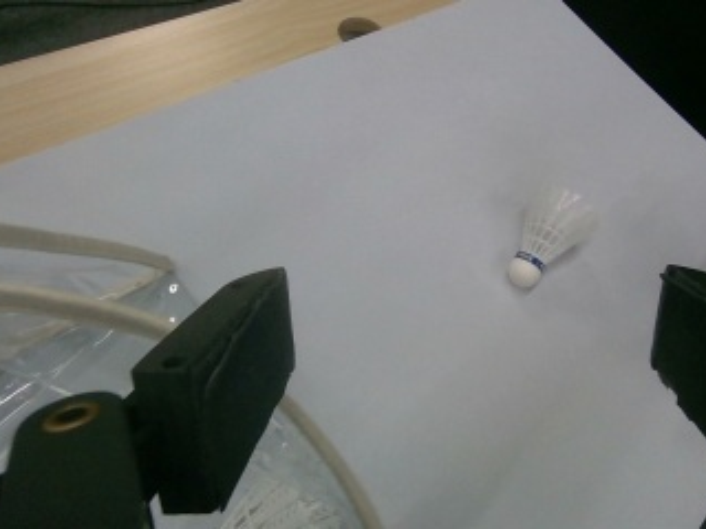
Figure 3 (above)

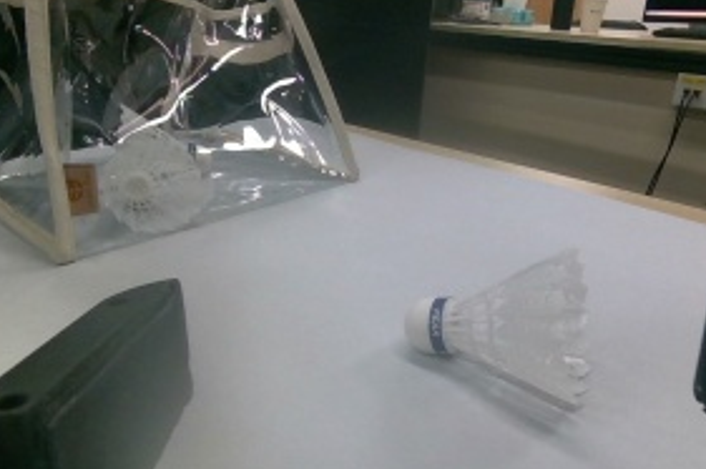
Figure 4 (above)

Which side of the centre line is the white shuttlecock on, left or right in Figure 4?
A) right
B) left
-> B) left
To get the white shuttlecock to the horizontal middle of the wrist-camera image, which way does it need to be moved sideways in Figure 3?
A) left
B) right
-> A) left
